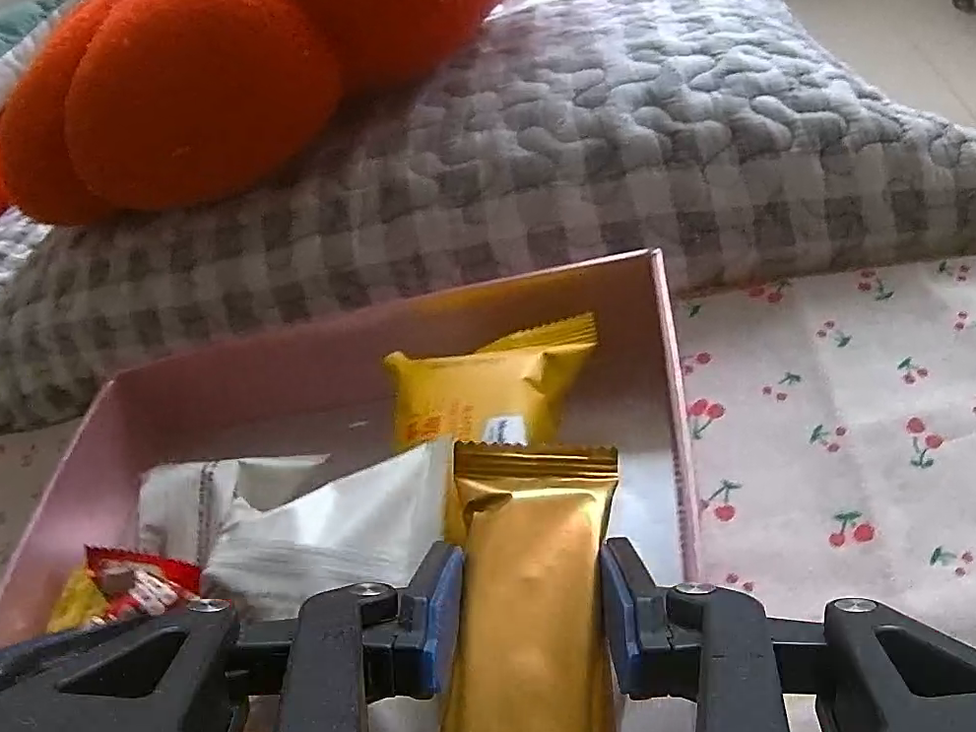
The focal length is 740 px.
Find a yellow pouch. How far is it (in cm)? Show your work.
Location: (492, 381)
Endpoints: (394, 414), (577, 376)
Size in the image = √((577 - 394)² + (414 - 376)²) = 187 px
True size ≈ 5.9 cm
Distance = focal length · true size / size in the image = 740 · 5.9 / 187 = 23.3 cm
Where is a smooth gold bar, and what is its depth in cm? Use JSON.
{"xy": [532, 588], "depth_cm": 12.9}
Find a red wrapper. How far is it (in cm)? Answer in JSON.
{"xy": [143, 583], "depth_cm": 19.6}
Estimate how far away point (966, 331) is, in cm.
23.7
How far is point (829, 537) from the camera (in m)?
0.202
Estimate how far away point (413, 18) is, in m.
0.293
